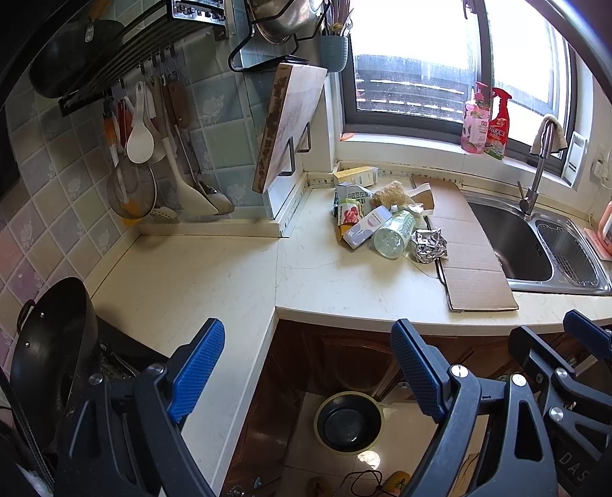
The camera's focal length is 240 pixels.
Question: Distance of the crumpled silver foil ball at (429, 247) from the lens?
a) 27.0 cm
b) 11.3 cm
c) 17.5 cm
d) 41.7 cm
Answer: d

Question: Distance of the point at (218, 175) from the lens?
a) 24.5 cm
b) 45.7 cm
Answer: b

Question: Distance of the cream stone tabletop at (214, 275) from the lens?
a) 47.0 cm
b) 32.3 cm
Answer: a

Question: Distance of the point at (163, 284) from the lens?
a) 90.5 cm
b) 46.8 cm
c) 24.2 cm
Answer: b

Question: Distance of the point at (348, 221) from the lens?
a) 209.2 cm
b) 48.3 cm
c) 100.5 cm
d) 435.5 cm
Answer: b

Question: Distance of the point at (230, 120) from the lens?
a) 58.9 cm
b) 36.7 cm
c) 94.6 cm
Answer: b

